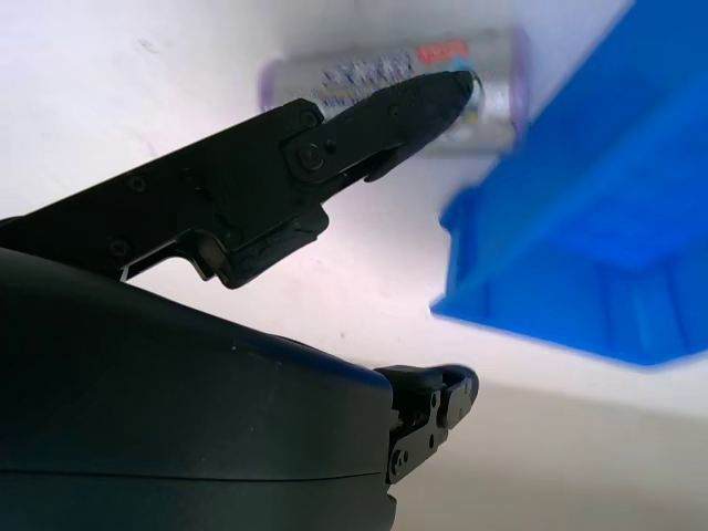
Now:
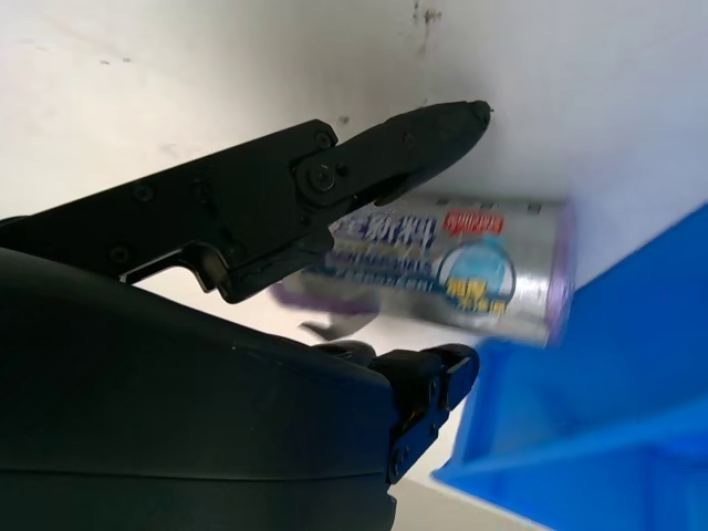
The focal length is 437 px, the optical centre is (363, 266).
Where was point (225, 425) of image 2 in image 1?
on the gripper
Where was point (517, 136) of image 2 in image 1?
out of view
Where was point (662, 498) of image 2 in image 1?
[604, 297]
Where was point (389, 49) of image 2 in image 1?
out of view
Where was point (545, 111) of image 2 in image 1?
out of view
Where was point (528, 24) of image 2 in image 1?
out of view
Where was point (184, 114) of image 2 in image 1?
out of view
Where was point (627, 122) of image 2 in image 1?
out of view
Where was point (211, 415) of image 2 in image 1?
on the gripper
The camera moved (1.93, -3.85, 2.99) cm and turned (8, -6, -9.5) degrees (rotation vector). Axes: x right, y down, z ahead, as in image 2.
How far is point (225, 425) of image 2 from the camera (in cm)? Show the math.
In image 1: it moves with the camera, so can't triangulate
Estimated depth ≈ 6.1 cm
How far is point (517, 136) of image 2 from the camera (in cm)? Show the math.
In image 1: out of view, so can't triangulate
Estimated depth ≈ 14.0 cm
